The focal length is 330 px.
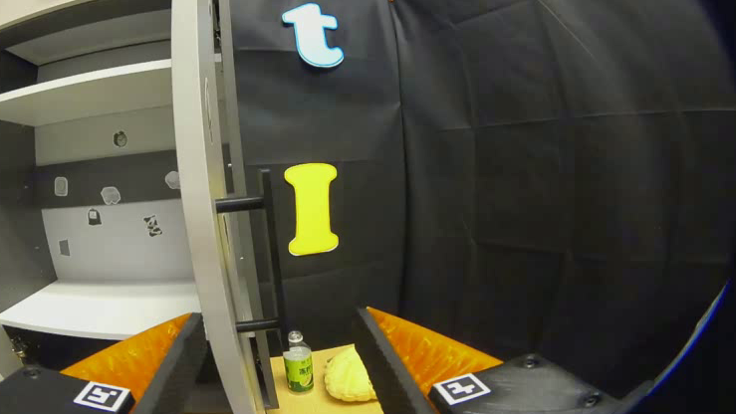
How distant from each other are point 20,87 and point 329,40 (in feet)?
2.877

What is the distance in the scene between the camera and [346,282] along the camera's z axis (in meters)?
1.023

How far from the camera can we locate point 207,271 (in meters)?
0.148

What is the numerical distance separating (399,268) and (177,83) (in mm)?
1069

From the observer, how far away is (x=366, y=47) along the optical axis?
0.938 m

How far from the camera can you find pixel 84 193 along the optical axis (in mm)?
483

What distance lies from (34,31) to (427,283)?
1283mm

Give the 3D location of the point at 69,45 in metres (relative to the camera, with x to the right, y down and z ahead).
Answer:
(-0.547, -0.350, 0.331)

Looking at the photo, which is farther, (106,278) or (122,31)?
(106,278)

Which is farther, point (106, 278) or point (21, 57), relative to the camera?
point (106, 278)

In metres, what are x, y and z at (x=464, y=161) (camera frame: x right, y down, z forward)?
(0.294, -0.142, 0.921)

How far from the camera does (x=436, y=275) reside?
41.08 inches

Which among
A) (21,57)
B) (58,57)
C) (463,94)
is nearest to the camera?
(21,57)

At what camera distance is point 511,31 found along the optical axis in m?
0.701

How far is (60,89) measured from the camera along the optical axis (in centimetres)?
25.7

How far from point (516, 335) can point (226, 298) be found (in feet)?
3.064

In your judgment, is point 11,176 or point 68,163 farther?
point 68,163

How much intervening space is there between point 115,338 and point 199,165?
451 mm

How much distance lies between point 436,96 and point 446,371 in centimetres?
98.3

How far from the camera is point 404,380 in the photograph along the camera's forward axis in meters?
0.092

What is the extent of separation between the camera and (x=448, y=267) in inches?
39.67

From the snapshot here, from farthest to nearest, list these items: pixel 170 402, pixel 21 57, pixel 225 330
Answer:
1. pixel 21 57
2. pixel 225 330
3. pixel 170 402

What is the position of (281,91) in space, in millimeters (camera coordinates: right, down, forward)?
(-233, -372, 825)
